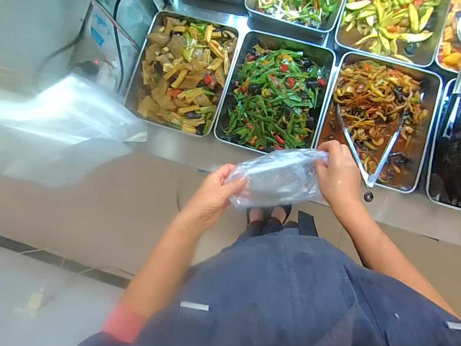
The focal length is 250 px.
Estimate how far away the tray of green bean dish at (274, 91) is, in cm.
62.8
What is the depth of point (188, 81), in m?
0.608
